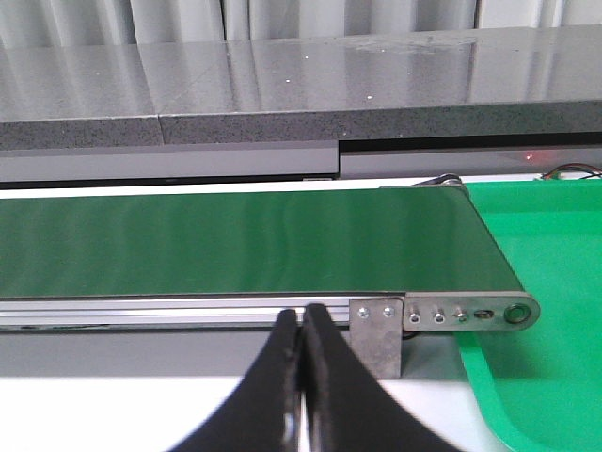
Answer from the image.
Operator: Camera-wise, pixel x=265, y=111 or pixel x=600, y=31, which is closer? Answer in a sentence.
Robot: In the depth comparison of pixel x=265, y=111 and pixel x=600, y=31, the closer one is pixel x=265, y=111.
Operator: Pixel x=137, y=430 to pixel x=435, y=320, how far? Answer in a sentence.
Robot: The distance separating pixel x=137, y=430 and pixel x=435, y=320 is roughly 20.0 centimetres.
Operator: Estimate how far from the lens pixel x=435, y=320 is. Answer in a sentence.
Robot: The distance between the lens and pixel x=435, y=320 is 28.9 centimetres.
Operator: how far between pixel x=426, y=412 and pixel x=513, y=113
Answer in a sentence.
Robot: Pixel x=426, y=412 and pixel x=513, y=113 sit about 39.4 centimetres from each other.
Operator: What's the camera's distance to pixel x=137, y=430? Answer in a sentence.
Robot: Relative to the camera, pixel x=137, y=430 sits at a depth of 29.6 centimetres.
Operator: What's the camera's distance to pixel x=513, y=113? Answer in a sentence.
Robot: Seen from the camera, pixel x=513, y=113 lies at a depth of 55.3 centimetres.
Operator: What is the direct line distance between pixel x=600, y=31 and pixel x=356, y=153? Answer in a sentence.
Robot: The real-world distance between pixel x=600, y=31 and pixel x=356, y=153 is approximately 75.5 centimetres.
